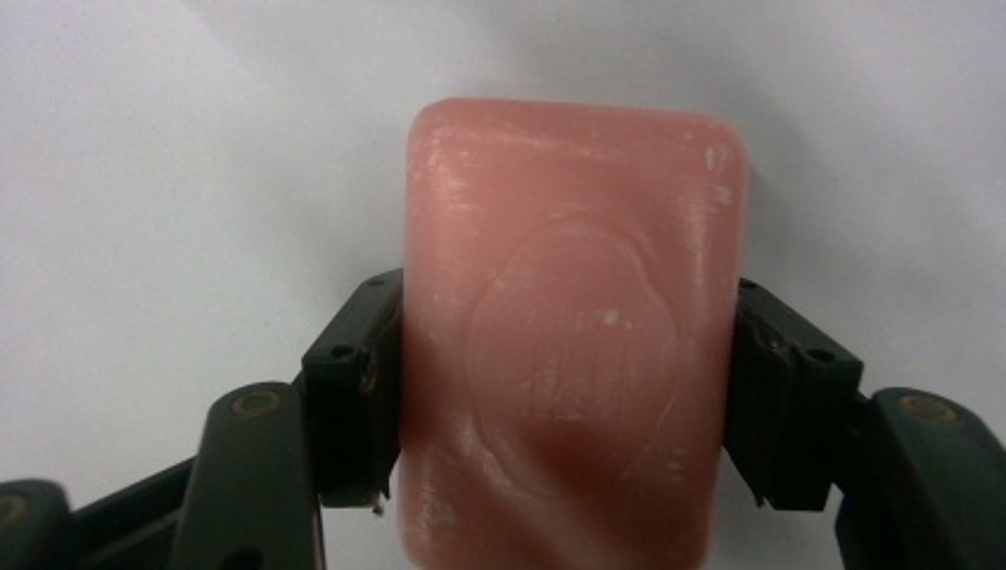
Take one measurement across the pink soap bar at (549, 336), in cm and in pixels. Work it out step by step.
Real span ≈ 4.6 cm
Opposite edges: (405, 332), (730, 343)
Apparent span = √((730 − 405)² + (343 − 332)²) = 325 px
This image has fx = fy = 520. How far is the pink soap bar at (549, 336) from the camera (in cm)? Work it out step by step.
Depth = focal length × real span ÷ apparent span = 520 × 4.6 ÷ 325 = 7.4 cm
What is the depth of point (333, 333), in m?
0.072
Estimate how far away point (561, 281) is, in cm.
6.8
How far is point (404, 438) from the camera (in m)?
0.077
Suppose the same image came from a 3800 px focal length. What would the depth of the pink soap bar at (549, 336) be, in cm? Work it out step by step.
Depth = focal length × real span ÷ apparent span = 3800 × 4.6 ÷ 325 = 53.8 cm
